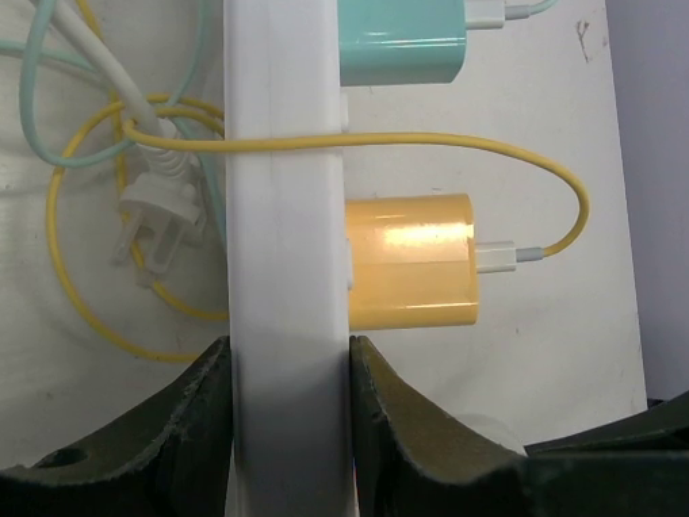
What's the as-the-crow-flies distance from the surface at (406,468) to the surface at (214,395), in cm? About 5.7 cm.
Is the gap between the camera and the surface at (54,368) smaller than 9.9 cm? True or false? False.
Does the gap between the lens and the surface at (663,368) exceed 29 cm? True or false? True.
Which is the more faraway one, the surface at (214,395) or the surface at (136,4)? The surface at (136,4).
